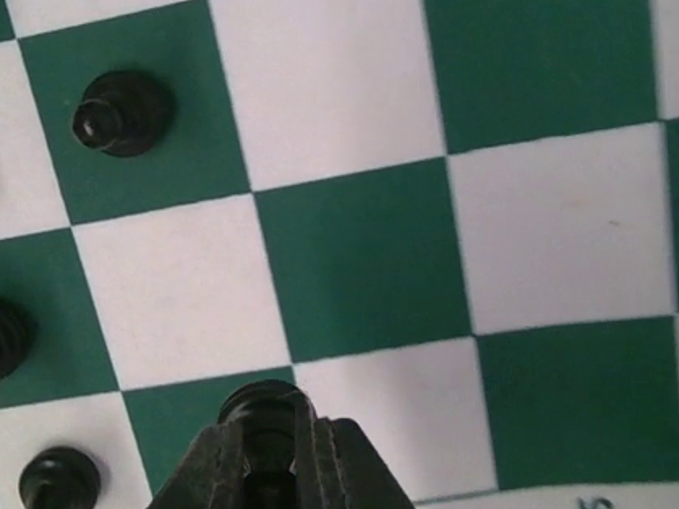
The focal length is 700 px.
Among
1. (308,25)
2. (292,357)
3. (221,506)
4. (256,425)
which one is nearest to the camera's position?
(221,506)

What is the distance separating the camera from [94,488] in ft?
0.492

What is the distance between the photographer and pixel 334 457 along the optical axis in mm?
81

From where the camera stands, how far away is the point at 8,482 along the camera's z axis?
5.99 inches

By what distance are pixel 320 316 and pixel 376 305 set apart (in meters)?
0.012

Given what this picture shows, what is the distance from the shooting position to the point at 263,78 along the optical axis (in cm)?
12.6

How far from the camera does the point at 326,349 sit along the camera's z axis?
143 mm

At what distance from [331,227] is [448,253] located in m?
0.023

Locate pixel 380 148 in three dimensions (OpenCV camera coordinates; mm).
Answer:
(7, -20, 130)

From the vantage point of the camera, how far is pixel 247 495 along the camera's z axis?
0.090m

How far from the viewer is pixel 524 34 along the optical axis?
0.125m

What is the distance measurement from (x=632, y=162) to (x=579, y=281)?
0.080ft

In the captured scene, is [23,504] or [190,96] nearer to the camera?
[190,96]

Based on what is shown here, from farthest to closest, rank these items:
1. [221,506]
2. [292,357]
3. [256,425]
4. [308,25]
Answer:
[292,357] > [308,25] > [256,425] > [221,506]

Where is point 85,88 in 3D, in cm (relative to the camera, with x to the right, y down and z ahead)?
(-4.8, -3.1, 12.5)

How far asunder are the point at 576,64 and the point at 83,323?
10.7cm

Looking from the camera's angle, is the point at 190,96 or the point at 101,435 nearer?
the point at 190,96

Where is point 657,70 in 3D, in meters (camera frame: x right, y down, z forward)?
(0.056, -0.033, 0.127)

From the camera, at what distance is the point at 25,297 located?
13.8cm

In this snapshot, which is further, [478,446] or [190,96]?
[478,446]

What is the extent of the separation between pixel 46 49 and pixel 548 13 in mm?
91

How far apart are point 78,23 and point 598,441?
13.2cm

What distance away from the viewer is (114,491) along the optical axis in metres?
0.153
